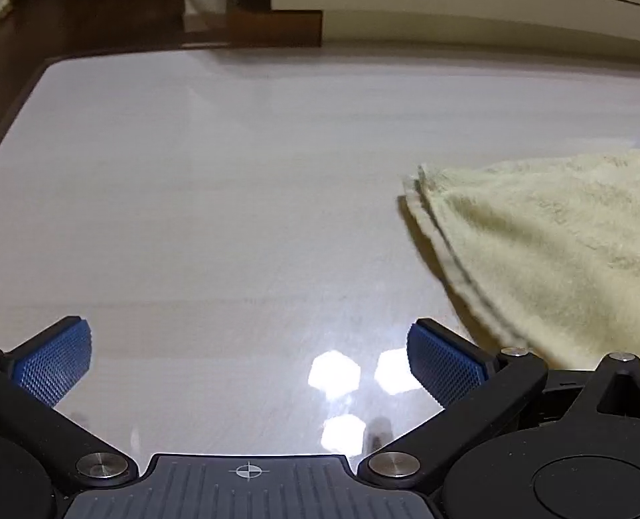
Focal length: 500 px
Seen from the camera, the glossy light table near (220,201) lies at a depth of 254 mm.
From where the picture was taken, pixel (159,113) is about 307 mm away.
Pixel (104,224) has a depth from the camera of 235 mm.
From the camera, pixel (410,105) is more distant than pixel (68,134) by 51 mm.
